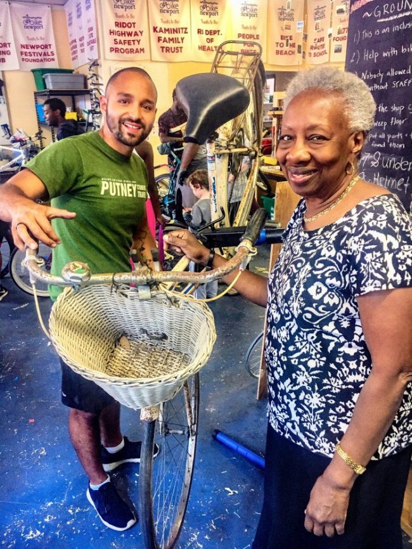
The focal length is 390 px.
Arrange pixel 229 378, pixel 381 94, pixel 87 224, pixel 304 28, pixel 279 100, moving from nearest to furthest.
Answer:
pixel 87 224
pixel 381 94
pixel 229 378
pixel 279 100
pixel 304 28

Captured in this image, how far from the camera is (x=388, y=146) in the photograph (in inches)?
67.9

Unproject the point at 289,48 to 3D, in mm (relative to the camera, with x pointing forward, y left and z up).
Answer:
(6027, -1278, 3465)

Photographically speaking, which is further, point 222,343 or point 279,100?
point 279,100

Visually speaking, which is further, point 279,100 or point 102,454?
point 279,100

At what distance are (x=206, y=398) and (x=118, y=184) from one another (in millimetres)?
1472

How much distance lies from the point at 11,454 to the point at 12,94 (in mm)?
6282

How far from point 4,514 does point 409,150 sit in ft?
7.55

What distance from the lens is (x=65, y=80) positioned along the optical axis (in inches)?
236

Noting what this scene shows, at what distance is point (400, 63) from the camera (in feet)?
5.24

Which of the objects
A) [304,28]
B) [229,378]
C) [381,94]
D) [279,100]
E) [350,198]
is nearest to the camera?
[350,198]

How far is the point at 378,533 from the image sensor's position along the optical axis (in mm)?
1040

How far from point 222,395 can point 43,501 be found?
43.3 inches

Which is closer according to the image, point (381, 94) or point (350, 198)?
point (350, 198)

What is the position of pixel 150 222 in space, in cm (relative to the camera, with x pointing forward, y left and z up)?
(170, 24, 22)

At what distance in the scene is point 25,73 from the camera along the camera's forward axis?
6.39 metres

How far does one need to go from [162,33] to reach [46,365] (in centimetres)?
472

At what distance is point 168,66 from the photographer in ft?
18.3

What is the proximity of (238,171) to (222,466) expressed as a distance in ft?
8.18

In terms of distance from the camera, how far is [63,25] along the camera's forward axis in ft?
20.8

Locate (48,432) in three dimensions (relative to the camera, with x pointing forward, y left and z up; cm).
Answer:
(215, 86, -86)

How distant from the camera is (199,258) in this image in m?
1.36

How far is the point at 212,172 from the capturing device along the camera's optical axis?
10.4 ft
